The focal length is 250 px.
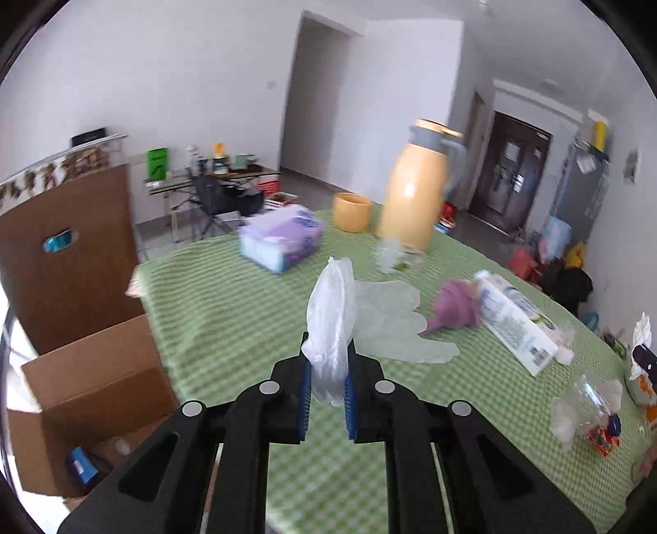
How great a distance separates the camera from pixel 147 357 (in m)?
0.312

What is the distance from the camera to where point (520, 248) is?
2126 mm

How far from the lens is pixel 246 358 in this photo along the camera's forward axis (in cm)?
27.8

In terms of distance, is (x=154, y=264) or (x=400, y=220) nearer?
(x=154, y=264)

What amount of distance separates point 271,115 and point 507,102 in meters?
4.104

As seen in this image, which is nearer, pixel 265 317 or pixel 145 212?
pixel 265 317

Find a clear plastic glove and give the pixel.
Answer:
[332,312]

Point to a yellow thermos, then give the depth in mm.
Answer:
(415,193), 501 mm

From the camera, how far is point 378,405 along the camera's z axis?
0.072m

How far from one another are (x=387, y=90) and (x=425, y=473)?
339.4cm

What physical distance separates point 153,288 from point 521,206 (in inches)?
198.49

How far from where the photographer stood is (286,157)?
4038 millimetres

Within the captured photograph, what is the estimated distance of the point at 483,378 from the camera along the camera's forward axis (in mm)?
291

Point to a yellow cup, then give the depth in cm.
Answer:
(352,212), 59.3 cm

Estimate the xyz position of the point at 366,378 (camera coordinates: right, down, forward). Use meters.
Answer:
(0.015, 0.037, 0.084)

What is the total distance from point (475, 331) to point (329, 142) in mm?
3615

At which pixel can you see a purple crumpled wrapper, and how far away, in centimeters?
(455, 308), 33.9 centimeters

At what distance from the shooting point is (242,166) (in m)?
1.996

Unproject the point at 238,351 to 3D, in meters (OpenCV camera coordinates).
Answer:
(-0.105, 0.092, 0.284)

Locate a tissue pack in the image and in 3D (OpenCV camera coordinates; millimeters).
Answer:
(281, 238), at (-73, -63, 416)

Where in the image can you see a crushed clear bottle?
[591,410]

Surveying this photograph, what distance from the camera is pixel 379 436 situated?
0.063 meters

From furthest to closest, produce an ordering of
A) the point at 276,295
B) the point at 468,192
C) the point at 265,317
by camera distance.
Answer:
the point at 468,192 → the point at 276,295 → the point at 265,317
